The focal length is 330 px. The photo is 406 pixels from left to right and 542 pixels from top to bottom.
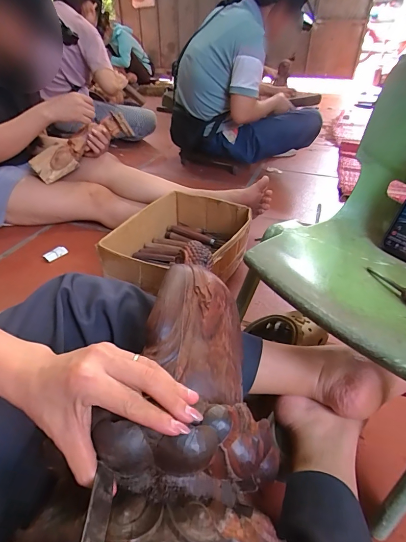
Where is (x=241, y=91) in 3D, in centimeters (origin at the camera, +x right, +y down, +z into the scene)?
(13.2, -61.5, 111.6)

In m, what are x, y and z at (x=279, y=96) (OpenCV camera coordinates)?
(0.293, -0.672, 1.256)

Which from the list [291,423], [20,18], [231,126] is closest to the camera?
[291,423]

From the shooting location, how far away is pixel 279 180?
132.8cm

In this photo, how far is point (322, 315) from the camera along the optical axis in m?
0.358

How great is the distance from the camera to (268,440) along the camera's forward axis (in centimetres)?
30.3

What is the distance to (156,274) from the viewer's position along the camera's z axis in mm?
618

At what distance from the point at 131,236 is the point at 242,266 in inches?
11.35

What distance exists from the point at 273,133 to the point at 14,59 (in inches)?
33.99

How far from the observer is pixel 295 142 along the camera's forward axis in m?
1.247

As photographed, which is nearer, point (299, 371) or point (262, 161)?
point (299, 371)

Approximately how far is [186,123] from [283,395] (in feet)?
3.792

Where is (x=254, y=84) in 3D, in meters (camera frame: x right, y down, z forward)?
(0.169, -0.616, 1.079)

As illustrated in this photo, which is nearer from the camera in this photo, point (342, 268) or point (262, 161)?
point (342, 268)

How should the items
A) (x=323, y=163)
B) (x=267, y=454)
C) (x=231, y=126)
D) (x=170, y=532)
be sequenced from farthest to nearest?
(x=323, y=163) → (x=231, y=126) → (x=267, y=454) → (x=170, y=532)

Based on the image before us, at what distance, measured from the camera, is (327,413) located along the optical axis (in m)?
0.418

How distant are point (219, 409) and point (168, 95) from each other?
2654 mm

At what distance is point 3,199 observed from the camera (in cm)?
95.8

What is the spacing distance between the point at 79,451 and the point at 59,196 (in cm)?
87.0

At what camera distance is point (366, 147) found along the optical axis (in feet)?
1.717

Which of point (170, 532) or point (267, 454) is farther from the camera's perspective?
point (267, 454)

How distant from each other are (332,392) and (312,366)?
0.040 m

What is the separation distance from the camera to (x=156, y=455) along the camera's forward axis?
25.5 centimetres
